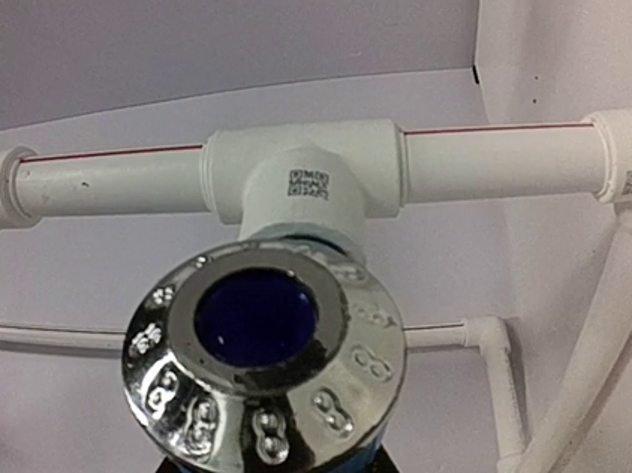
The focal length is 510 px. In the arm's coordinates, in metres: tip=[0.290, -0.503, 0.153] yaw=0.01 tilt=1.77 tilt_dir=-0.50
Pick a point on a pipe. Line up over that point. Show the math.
Pipe: pixel (476, 163)
Spot straight below the gripper: (284, 443)
Gap right in the picture: about 0.065 m
Gap up in the picture: about -0.061 m (as if seen from straight overhead; perspective puts the point's pixel above the landing spot)
Picture right, in the arm's axes = (cos(yaw), sin(yaw)) = (cos(0.01), sin(0.01)) = (1.000, 0.010)
Picture up, in the arm's axes = (-sin(yaw), cos(yaw)) = (-0.010, 1.000)
Move = gap right * picture right + gap up * picture up = 0.065 * (1.000, 0.010) + (-0.061) * (-0.010, 1.000) = (0.066, -0.060) m
Target = tip + move = (0.290, -0.503) + (0.066, -0.060) = (0.356, -0.563) m
Length of the move = sqrt(0.066^2 + (-0.060)^2) = 0.089 m
Lined up already (within 0.02 m)? 0.089 >= 0.02, so no
